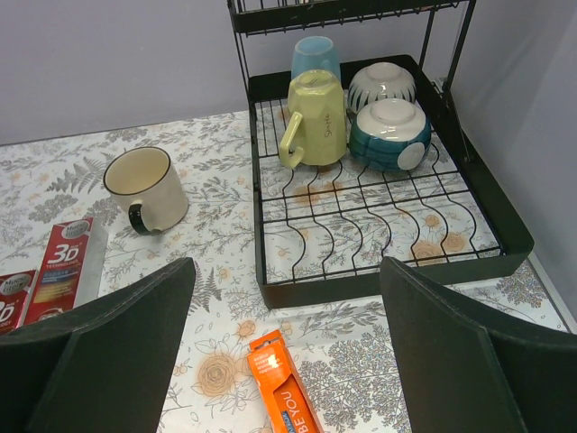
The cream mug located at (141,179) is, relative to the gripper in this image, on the left.
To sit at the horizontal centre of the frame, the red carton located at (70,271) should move right.
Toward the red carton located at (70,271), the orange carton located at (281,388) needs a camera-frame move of 26.0 centimetres to the left, 9.9 centimetres up and 9.0 centimetres forward.
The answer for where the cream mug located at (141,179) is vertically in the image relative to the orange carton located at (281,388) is up.
